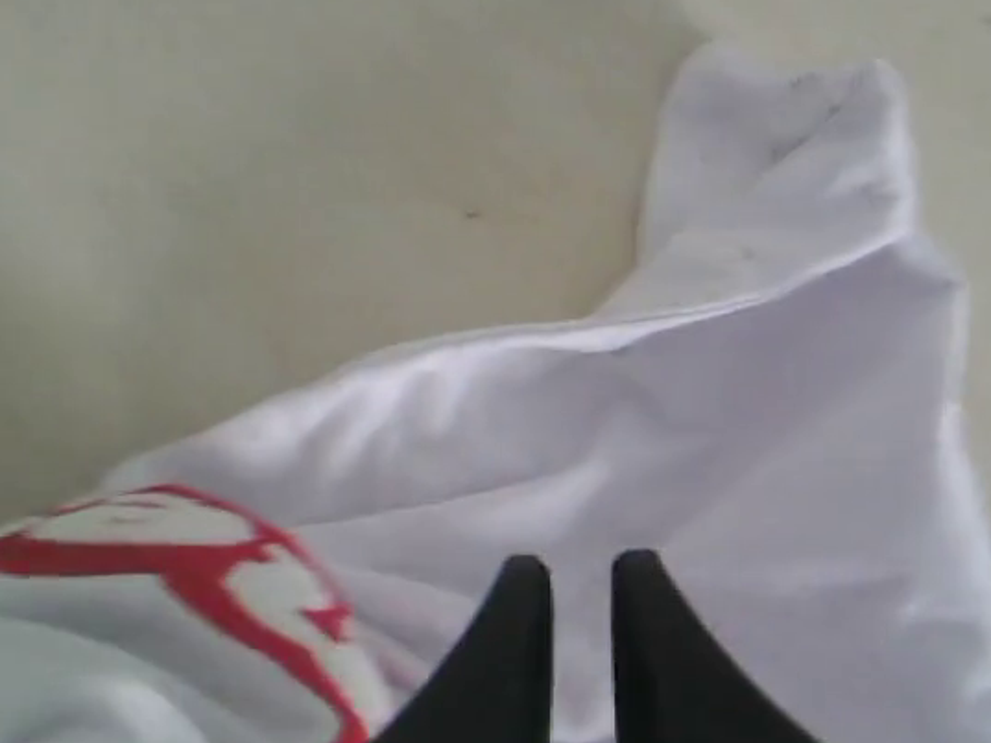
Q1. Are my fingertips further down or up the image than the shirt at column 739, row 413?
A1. down

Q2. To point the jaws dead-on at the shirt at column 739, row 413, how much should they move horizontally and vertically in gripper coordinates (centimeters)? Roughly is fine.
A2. 5 cm to the right and 4 cm down

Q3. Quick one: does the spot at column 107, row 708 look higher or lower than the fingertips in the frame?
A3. lower

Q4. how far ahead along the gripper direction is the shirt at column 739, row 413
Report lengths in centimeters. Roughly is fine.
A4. 16 cm

